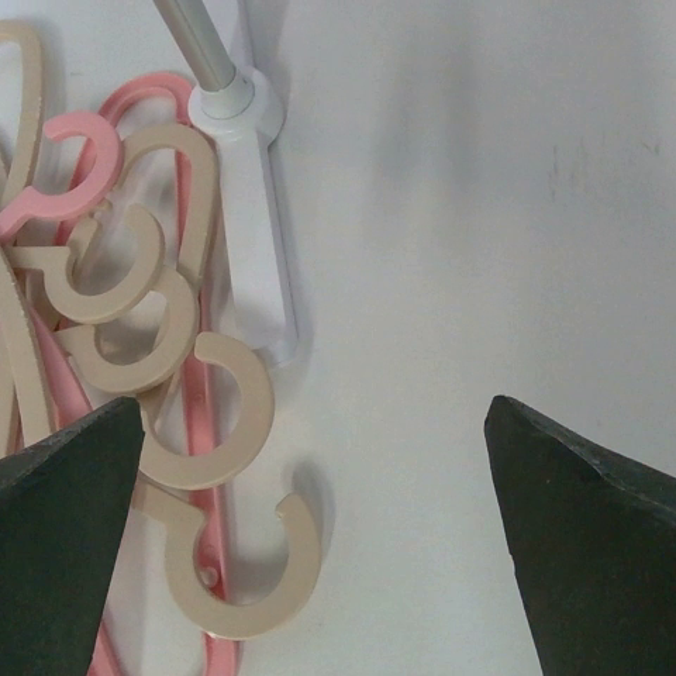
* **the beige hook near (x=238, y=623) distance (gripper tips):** 18 cm
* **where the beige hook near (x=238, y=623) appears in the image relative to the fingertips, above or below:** below
